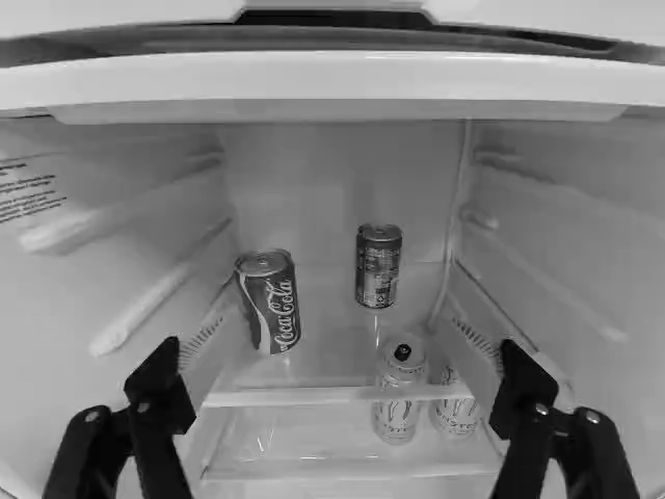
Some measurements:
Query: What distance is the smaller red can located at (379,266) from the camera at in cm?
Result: Approx. 30.1 centimetres.
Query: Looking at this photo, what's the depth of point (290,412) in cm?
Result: Approx. 38.9 centimetres.
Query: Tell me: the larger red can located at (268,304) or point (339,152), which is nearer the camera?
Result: The larger red can located at (268,304).
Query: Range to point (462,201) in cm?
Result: Approx. 40.6 centimetres.
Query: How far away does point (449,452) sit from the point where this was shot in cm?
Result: Approx. 33.0 centimetres.
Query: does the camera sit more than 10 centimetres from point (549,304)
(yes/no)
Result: Yes.
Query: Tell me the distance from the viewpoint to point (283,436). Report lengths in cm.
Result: Approx. 35.9 centimetres.
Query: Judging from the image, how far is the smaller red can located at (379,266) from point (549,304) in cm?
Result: Approx. 17.8 centimetres.
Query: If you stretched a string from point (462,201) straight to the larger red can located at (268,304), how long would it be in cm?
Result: Approx. 34.6 centimetres.
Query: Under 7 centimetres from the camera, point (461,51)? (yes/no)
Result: No.
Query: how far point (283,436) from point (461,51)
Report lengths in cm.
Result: Approx. 45.2 centimetres.
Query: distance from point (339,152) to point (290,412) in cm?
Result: Approx. 41.0 centimetres.
